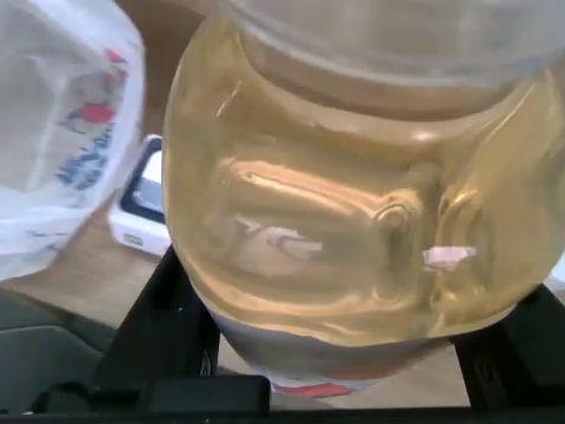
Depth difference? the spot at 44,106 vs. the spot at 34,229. 0.116 metres
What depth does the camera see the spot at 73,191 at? 0.414 metres
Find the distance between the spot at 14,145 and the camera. 0.448 metres
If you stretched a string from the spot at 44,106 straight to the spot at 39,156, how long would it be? 0.068 metres
